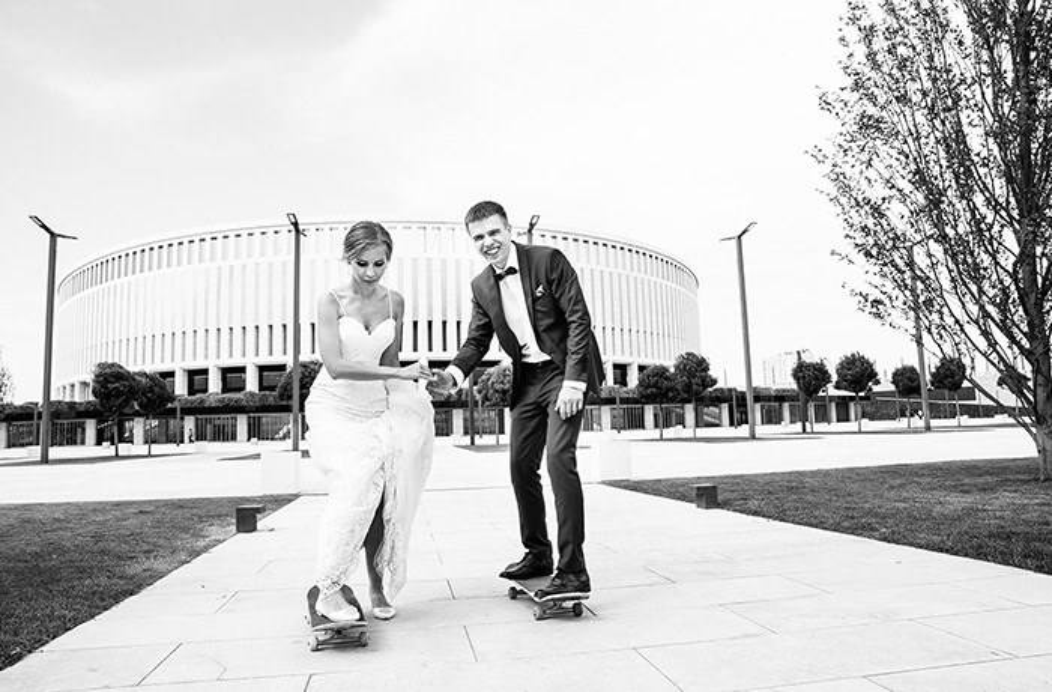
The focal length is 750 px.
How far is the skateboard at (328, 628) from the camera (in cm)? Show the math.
Endpoints: (314, 585), (313, 651)
Real size ≈ 27.8 cm
Size in pixels = √((314 − 313)² + (651 − 585)²) = 66 px
Depth = focal length × real size / size in pixels = 750 × 27.8 / 66 = 315.9 cm
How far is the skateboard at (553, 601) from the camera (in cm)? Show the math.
Endpoints: (508, 597), (585, 609)
Real size ≈ 36.9 cm
Size in pixels = √((585 − 508)² + (609 − 597)²) = 78 px
Depth = focal length × real size / size in pixels = 750 × 36.9 / 78 = 354.8 cm
